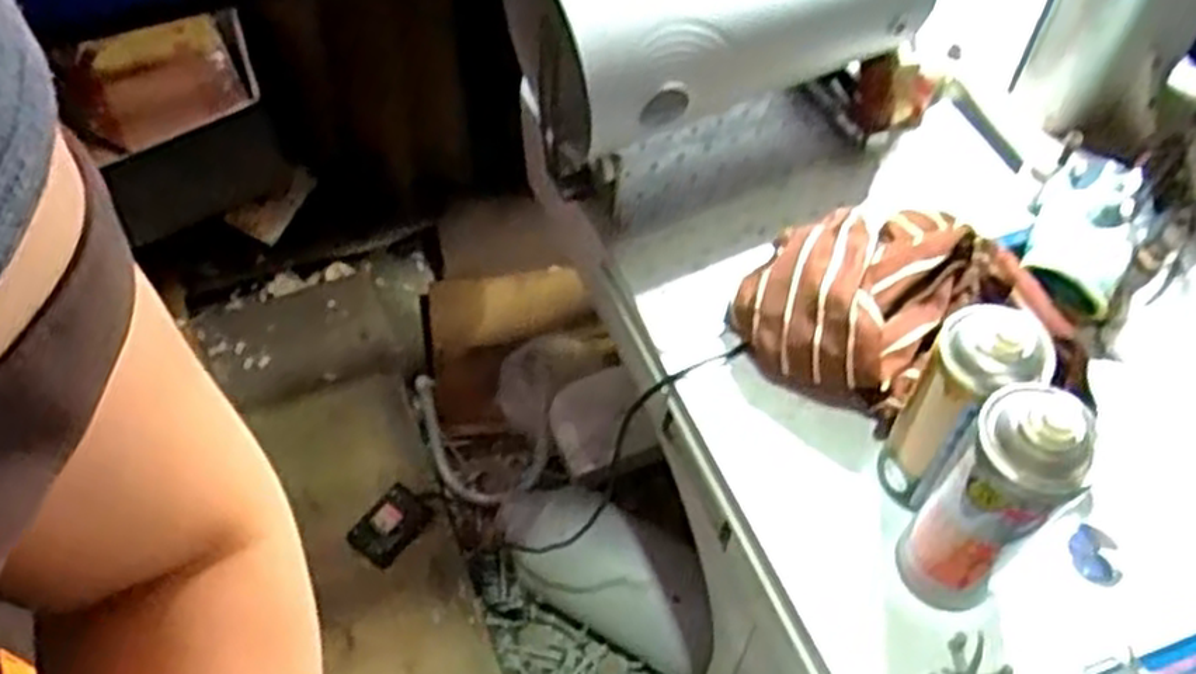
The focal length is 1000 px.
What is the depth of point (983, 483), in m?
0.560
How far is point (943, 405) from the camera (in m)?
0.600
